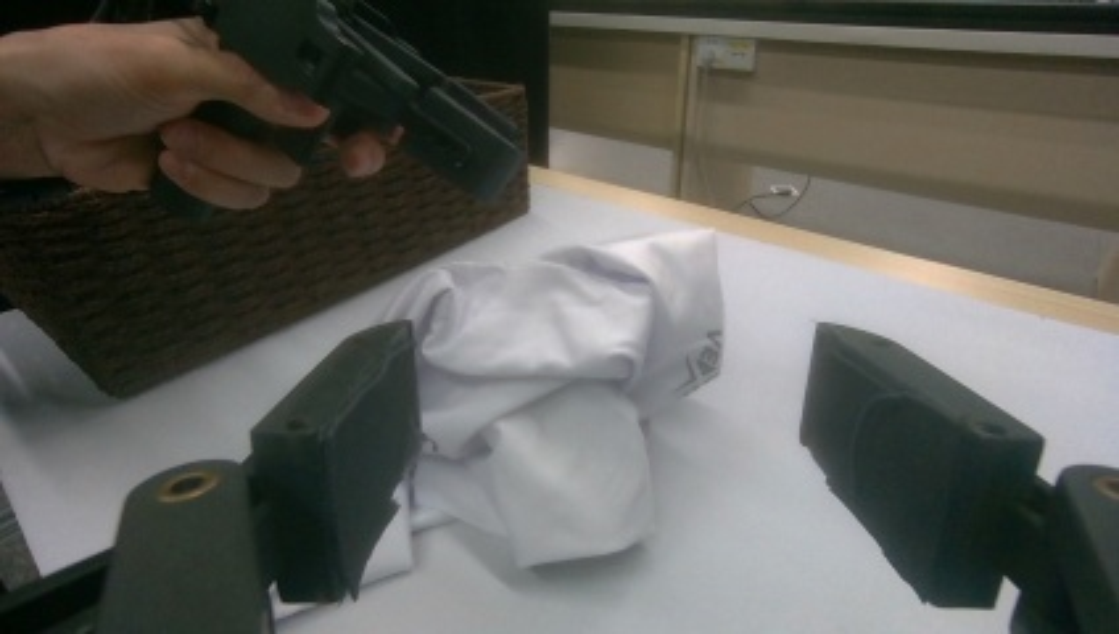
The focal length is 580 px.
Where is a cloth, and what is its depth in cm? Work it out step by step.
Position in the image: (568, 357)
Opposite edges: (548, 254), (583, 556)
Size in pixels = √((583 - 548)² + (556 - 254)²) = 304 px
Actual size ≈ 12.4 cm
Distance from the camera = focal length · actual size / size in pixels = 580 · 12.4 / 304 = 23.7 cm
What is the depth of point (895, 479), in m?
0.08
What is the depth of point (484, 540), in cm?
25.7
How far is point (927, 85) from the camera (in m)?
1.35
